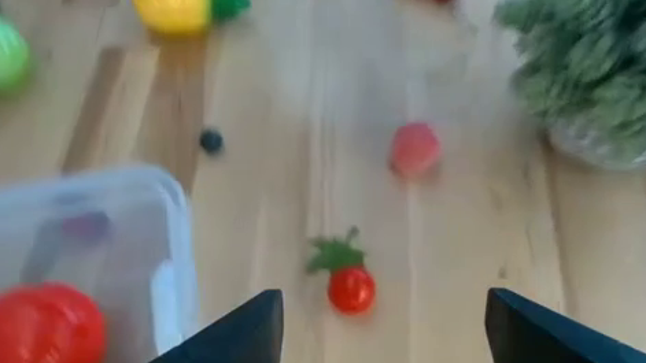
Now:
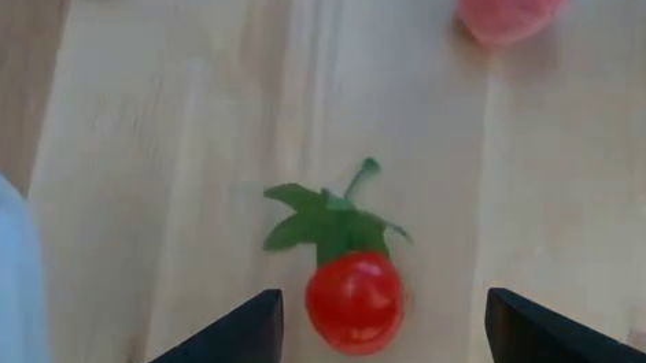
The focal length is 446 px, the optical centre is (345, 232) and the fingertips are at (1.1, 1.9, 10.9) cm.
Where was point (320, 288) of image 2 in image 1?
[334, 284]
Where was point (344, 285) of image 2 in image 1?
[347, 280]
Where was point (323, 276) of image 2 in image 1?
[335, 278]
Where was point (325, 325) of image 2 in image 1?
[337, 302]
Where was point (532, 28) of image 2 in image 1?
[425, 164]
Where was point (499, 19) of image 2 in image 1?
[410, 161]
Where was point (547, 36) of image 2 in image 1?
[436, 167]
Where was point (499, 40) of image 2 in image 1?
[411, 171]
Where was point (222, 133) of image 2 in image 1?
[279, 223]
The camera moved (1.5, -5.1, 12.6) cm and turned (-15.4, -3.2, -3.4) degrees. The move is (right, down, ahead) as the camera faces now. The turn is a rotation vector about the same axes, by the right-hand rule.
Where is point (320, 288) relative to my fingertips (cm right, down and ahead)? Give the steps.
In image 1: (334, 284)
Lens distortion: small
With the camera's turn undone = (334, 284) rotated by (15.4, 3.2, 3.4) degrees = (360, 163)
Disparity in y = 163 − 288 = -125 px
Pixels from centre = 163 − 232 = -69 px
Depth = (focal length × move down − pixels from centre × move ahead) / disparity = (446 × (-5.1) − (-69) × 12.6) / (-125) = (-2274.6 − (-869.4)) / (-125) = -1405.2 / (-125) = 11.2 cm
Right of the camera = (x − centre x) × depth / focal length = (320 − 345) × 11.2 / 446 = -0.6 cm
Down from the camera = (y − centre y) × depth / focal length = (288 − 232) × 11.2 / 446 = 1.4 cm
From the fingertips = (right, down, depth) − fingertips = (-0.6, 1.4, 11.2) − (1.1, 1.9, 10.9) = (-1.7, -0.5, 0.3) cm
Would the fingertips close on that exact spot? yes
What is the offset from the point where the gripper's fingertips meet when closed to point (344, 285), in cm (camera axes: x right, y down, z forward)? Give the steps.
In image 1: (347, 280)
Lens distortion: small
With the camera's turn undone = (347, 280) rotated by (15.4, 3.2, 3.4) degrees = (373, 160)
Disparity in y = 160 − 285 = -125 px
Pixels from centre = 160 − 232 = -72 px
Depth = (focal length × move down − pixels from centre × move ahead) / disparity = (446 × (-5.1) − (-72) × 12.6) / (-125) = (-2274.6 − (-907.2)) / (-125) = -1367.4 / (-125) = 10.9 cm
Right of the camera = (x − centre x) × depth / focal length = (344 − 345) × 10.9 / 446 = 0.0 cm
Down from the camera = (y − centre y) × depth / focal length = (285 − 232) × 10.9 / 446 = 1.3 cm
From the fingertips = (right, down, depth) − fingertips = (0.0, 1.3, 10.9) − (1.1, 1.9, 10.9) = (-1.1, -0.6, 0.0) cm
Would the fingertips close on that exact spot? yes
